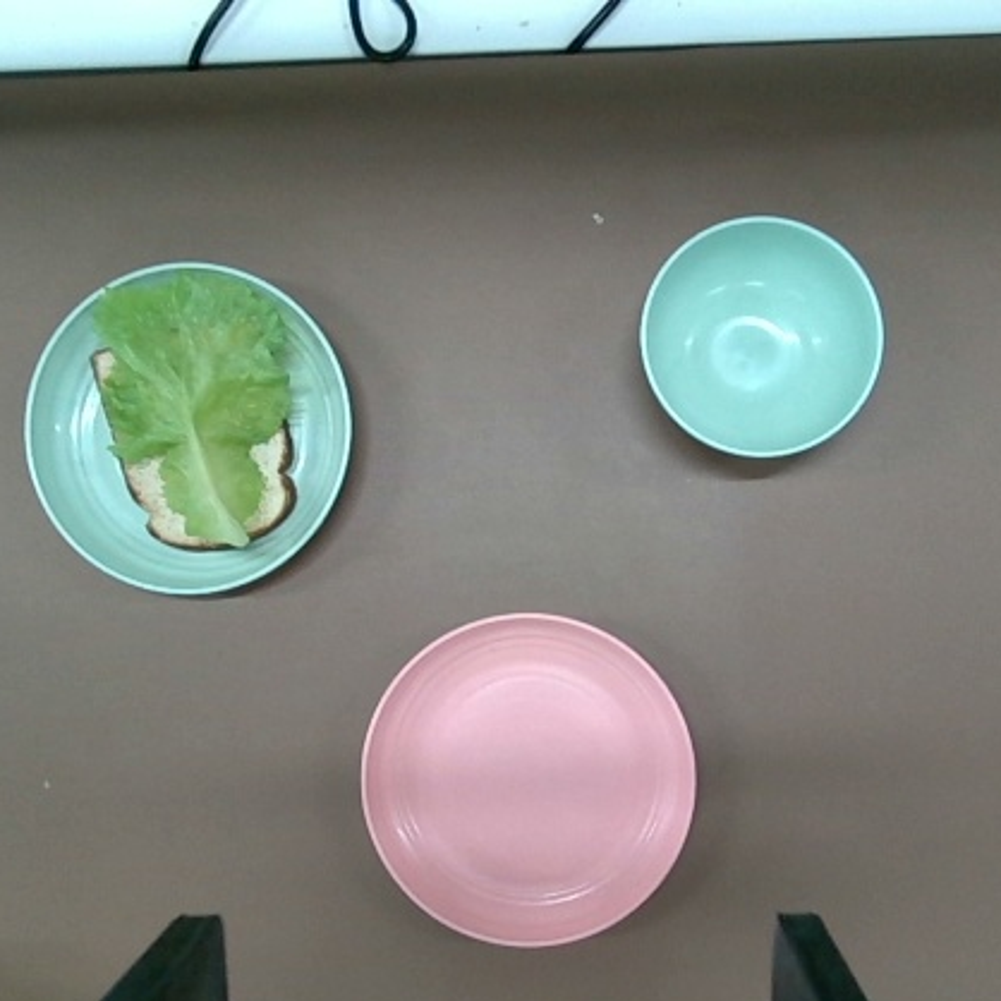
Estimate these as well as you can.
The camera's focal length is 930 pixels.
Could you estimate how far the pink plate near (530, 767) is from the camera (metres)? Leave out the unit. 0.569
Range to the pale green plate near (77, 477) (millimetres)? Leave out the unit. 566
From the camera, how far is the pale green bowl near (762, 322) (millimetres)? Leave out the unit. 561
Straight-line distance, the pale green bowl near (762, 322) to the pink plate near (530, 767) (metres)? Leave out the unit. 0.305
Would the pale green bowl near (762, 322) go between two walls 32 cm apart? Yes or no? yes
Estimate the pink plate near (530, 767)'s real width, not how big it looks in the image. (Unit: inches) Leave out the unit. 7.7
